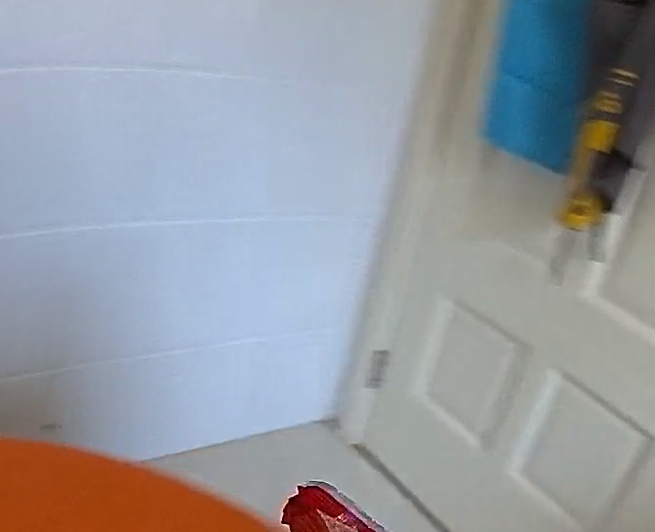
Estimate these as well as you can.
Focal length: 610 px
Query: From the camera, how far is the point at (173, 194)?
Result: 1027 mm
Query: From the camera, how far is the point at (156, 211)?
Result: 1022 mm
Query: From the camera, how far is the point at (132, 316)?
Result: 1076 mm
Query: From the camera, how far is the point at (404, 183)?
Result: 1278 mm
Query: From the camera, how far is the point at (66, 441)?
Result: 1093 mm
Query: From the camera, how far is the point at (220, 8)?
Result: 929 mm
